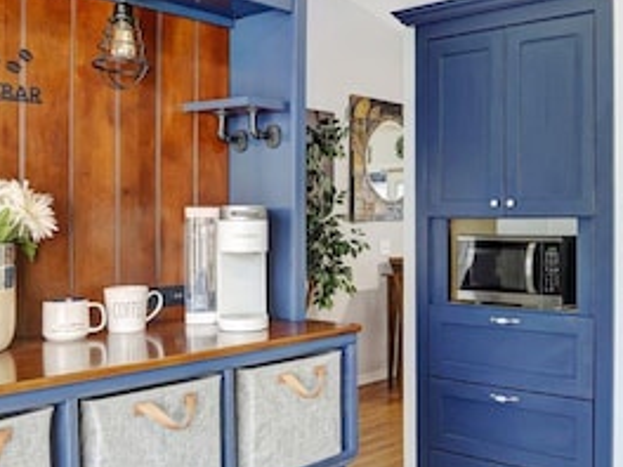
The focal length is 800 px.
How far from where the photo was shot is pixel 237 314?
2162 mm

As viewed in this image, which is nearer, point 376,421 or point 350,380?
point 350,380

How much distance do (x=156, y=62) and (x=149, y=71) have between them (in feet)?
0.12

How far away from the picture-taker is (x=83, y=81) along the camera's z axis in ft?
7.06

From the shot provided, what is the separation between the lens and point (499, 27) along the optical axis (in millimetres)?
2977

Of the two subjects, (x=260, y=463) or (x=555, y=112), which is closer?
(x=260, y=463)

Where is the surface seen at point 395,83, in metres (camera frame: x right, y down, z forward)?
(0.67, -1.18, 6.28)

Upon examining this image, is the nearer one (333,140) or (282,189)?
(282,189)

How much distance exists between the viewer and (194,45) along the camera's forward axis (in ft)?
7.73

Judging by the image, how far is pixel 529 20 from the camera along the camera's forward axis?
2.88 metres

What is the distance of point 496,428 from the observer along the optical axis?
3.03 meters

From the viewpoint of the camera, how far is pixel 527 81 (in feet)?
9.50

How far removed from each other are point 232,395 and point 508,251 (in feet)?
4.87

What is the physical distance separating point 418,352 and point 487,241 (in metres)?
0.56

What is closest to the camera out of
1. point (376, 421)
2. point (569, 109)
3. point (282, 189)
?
point (282, 189)

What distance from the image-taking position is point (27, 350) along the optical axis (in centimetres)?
191

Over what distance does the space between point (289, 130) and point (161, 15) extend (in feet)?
1.53

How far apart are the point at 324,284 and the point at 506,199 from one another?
6.23 feet

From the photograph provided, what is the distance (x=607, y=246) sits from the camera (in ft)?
8.86

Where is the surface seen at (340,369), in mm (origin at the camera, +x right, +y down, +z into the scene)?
(86, 356, 2150)

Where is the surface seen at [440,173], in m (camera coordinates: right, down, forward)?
(0.53, -0.24, 3.21)

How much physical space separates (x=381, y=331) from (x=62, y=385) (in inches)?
184

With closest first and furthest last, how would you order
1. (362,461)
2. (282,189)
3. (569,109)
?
(282,189), (569,109), (362,461)
